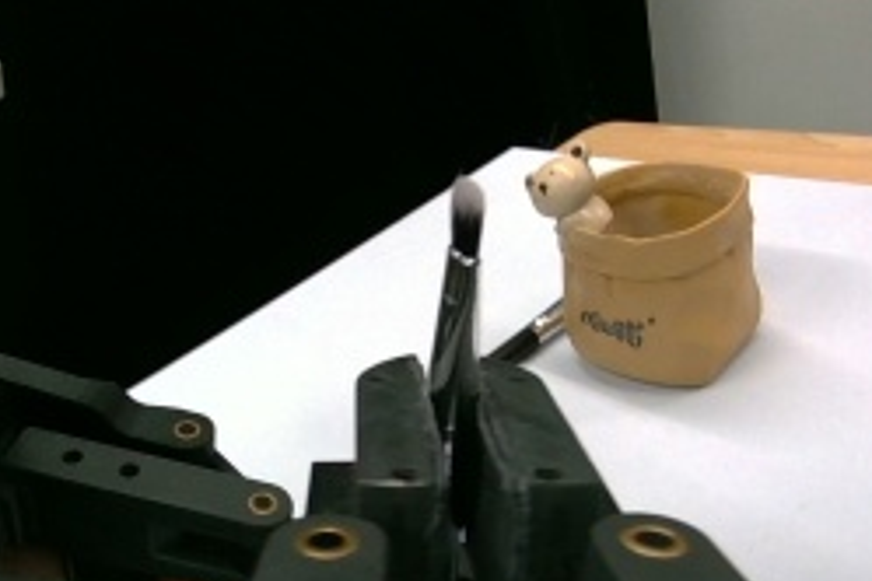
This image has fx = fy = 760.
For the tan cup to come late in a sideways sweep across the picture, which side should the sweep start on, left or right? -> left
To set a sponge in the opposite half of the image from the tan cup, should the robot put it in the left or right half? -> left
